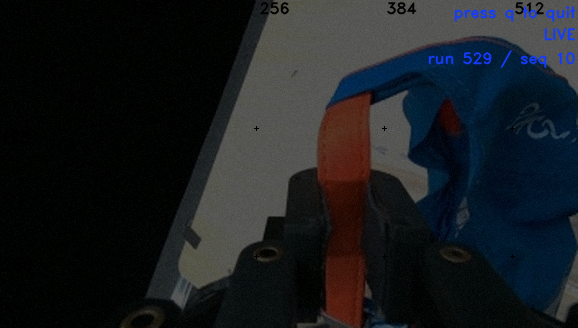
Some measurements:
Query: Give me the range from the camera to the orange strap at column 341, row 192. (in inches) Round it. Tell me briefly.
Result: Roughly 4 inches.
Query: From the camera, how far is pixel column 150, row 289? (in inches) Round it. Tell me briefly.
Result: Estimated at 56 inches.
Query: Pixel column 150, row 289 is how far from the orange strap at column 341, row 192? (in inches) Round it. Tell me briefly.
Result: Roughly 60 inches.
